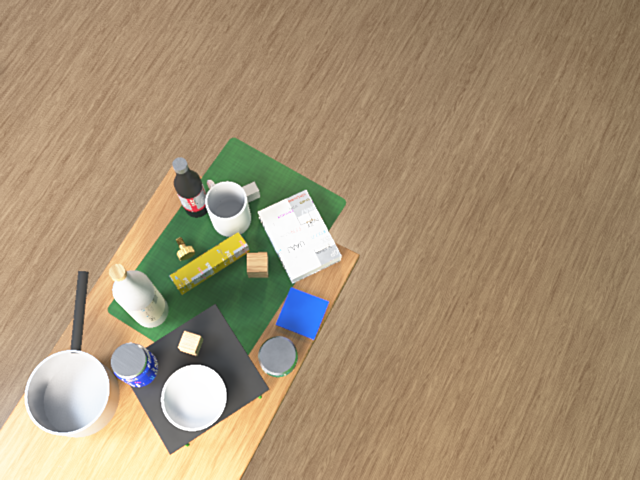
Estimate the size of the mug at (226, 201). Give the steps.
True size ~ 11.9 cm
Edge pixels: (221, 182), (234, 233)
Size in pixels = sqrt((234 - 221)**2 + (233 - 182)**2) = 53 px
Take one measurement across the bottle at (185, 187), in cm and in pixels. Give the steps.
True size ~ 5.6 cm
Edge pixels: (177, 192), (201, 181)
Size in pixels = sqrt((201 - 177)**2 + (192 - 181)**2) = 26 px
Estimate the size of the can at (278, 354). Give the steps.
True size ~ 8.5 cm
Edge pixels: (278, 336), (278, 376)
Size in pixels = 376 - 336 = 40 px
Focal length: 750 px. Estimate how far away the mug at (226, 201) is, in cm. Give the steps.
Depth = focal length * true size / size in pixels = 750 * 11.9 / 53 = 168.4 cm
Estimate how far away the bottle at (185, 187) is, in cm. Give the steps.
Depth = focal length * true size / size in pixels = 750 * 5.6 / 26 = 161.5 cm
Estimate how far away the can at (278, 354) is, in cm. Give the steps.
Depth = focal length * true size / size in pixels = 750 * 8.5 / 40 = 159.4 cm
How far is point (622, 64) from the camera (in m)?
2.97
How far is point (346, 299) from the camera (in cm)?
265.0
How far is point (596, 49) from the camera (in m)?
2.99
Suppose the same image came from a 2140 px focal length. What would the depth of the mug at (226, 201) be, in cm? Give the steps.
Depth = focal length * true size / size in pixels = 2140 * 11.9 / 53 = 480.5 cm
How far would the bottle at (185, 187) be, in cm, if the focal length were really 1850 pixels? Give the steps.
Depth = focal length * true size / size in pixels = 1850 * 5.6 / 26 = 398.5 cm
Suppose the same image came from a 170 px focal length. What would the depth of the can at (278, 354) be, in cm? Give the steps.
Depth = focal length * true size / size in pixels = 170 * 8.5 / 40 = 36.1 cm
